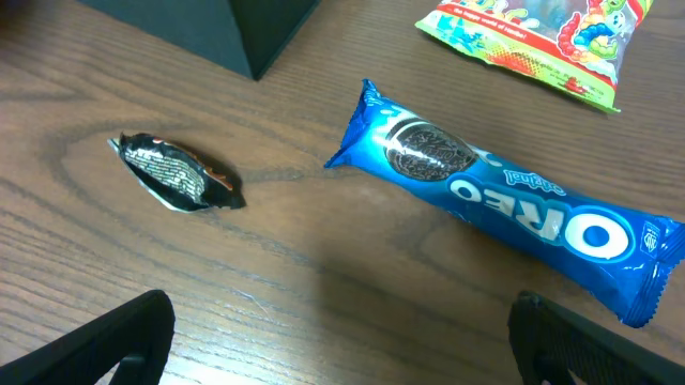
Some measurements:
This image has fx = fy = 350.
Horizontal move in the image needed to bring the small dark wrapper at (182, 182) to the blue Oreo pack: right.
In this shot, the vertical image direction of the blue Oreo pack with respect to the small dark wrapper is down.
